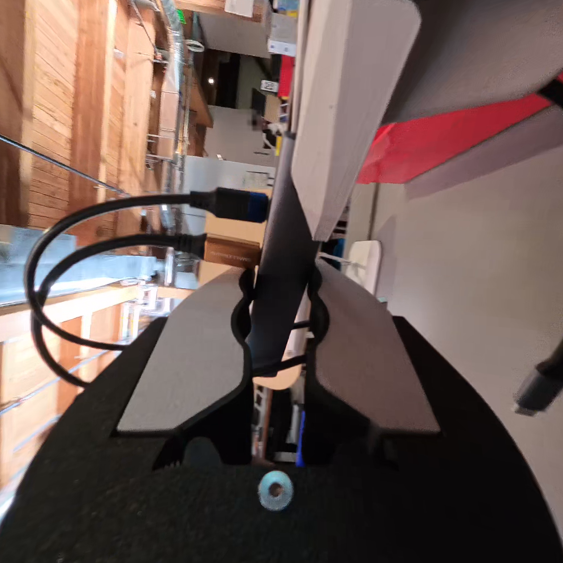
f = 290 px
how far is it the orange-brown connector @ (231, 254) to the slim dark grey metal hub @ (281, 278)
~22 mm

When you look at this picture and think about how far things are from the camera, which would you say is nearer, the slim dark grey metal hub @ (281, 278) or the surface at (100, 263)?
the slim dark grey metal hub @ (281, 278)

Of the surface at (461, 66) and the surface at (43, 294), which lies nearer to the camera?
the surface at (461, 66)

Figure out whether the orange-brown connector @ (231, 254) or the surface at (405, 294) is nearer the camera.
the orange-brown connector @ (231, 254)

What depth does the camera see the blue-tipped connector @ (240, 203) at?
~103 mm

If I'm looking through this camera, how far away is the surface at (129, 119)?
~5002 mm

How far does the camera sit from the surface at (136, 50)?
~4913 mm

